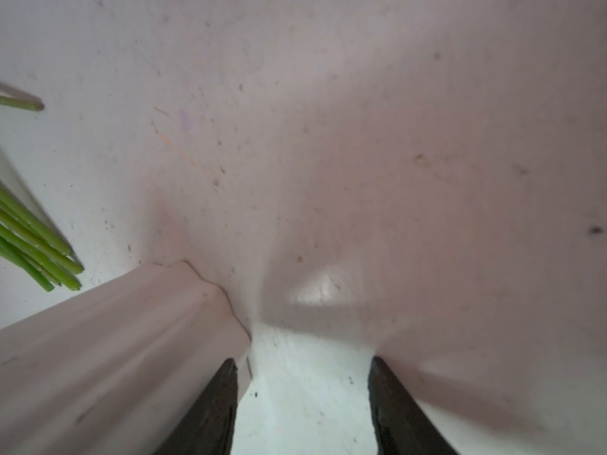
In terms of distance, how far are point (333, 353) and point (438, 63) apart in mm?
100

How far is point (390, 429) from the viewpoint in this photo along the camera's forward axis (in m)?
0.078

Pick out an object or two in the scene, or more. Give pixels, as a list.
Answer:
- white ribbed vase (85,347)

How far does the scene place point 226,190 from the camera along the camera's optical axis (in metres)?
0.106

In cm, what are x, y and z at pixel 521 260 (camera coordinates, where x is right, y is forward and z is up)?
(6.0, 7.1, -0.9)

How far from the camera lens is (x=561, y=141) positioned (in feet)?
0.202

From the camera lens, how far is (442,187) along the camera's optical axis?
74 millimetres

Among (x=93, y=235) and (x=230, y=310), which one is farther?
(x=93, y=235)

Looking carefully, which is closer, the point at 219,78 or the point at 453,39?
the point at 453,39

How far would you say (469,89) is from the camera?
66 mm

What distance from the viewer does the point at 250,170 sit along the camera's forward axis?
0.098 m

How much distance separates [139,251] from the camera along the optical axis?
0.141 meters

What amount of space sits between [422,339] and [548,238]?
0.046m

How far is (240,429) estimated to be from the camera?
0.479 ft

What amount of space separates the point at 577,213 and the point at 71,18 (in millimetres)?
201

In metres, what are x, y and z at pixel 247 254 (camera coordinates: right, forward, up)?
(-0.024, 0.110, -0.011)

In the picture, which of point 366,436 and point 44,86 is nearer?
point 366,436

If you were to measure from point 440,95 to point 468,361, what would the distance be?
78mm
